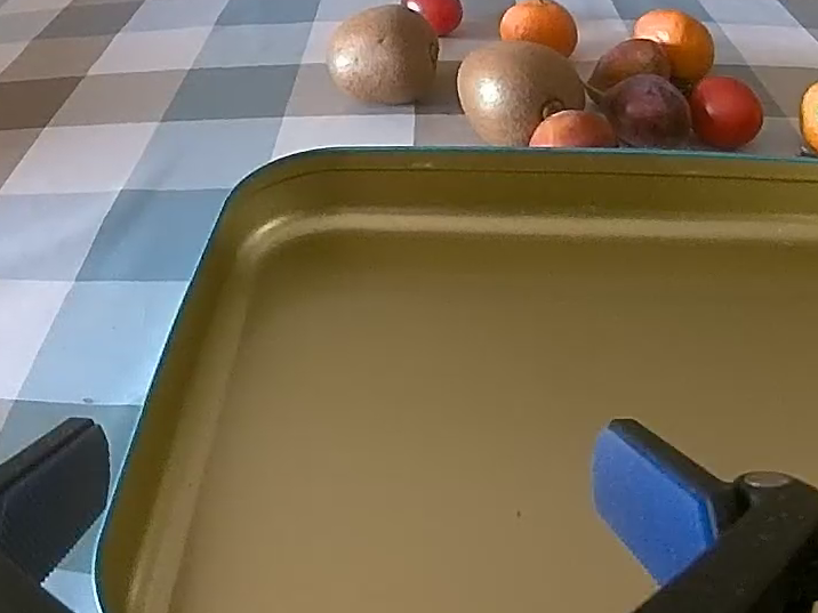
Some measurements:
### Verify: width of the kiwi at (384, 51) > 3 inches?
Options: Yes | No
No

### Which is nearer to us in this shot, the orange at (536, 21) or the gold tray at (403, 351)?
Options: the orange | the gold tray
the gold tray

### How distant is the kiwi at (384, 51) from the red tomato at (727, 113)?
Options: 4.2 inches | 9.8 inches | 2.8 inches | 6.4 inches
6.4 inches

